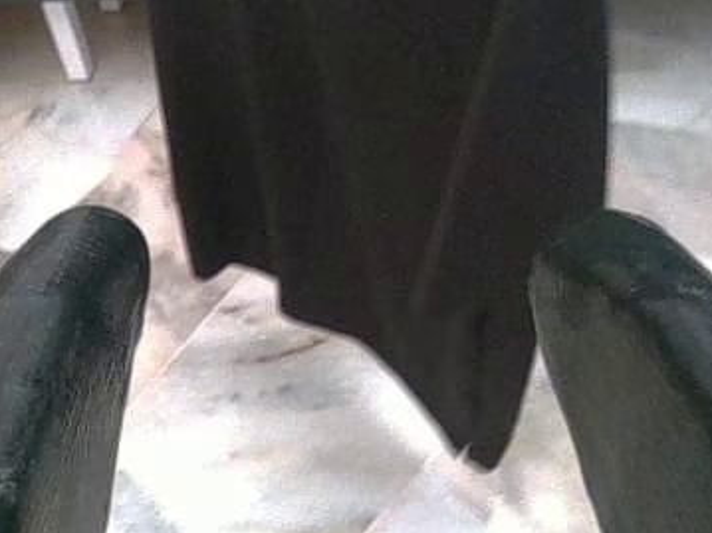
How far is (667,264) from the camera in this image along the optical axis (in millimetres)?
85

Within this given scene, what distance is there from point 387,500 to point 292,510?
0.314 feet

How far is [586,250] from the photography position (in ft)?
0.295

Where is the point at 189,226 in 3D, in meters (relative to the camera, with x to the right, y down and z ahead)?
(-0.151, -0.036, 0.711)

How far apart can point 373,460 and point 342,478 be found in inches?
1.51

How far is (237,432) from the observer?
0.866 metres

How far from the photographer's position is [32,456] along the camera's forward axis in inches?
2.32

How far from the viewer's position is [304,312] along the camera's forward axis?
73.4 cm

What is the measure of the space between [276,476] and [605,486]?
775 mm

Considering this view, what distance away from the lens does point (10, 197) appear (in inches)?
44.22

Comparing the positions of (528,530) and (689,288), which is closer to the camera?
(689,288)

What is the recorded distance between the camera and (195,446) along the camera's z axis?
85.7 centimetres

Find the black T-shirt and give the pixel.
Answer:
(361, 42)

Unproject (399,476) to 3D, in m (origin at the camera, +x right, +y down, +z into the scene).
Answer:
(0.042, 0.214, 0.831)

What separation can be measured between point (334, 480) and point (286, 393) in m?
0.116

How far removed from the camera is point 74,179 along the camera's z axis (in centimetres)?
113.8

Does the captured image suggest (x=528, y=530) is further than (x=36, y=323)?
Yes

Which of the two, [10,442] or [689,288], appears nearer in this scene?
[10,442]
